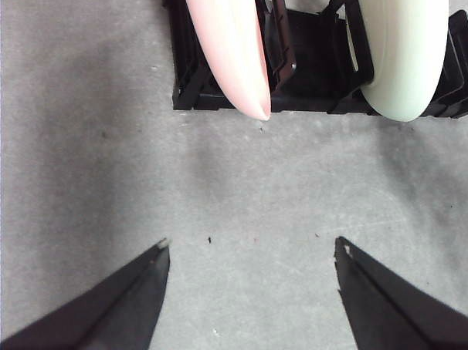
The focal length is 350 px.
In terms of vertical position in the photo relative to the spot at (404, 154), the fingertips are further down.
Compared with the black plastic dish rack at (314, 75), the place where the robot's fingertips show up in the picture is lower.
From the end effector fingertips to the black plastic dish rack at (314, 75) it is 0.30 m.
